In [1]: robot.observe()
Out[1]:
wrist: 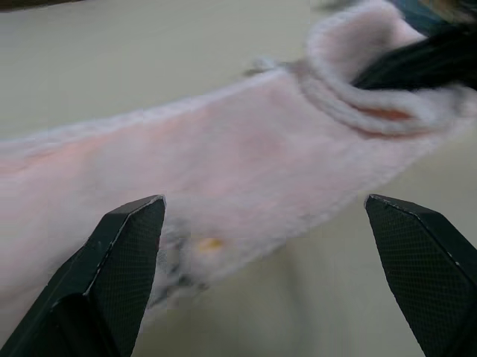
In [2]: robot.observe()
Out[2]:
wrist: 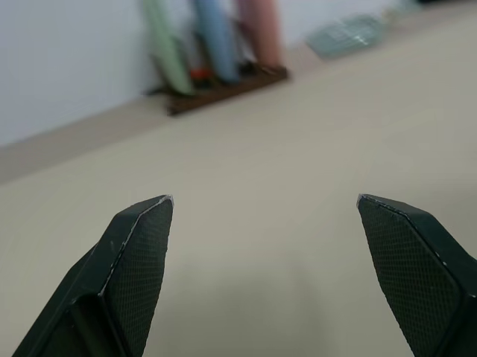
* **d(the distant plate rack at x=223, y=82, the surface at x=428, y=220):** 0.46 m
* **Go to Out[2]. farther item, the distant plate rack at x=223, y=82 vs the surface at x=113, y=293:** The distant plate rack at x=223, y=82
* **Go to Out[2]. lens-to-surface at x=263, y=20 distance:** 0.43 m
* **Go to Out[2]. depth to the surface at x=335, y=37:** 0.56 m
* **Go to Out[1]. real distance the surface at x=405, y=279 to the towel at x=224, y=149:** 0.12 m
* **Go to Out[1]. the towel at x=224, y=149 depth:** 0.17 m
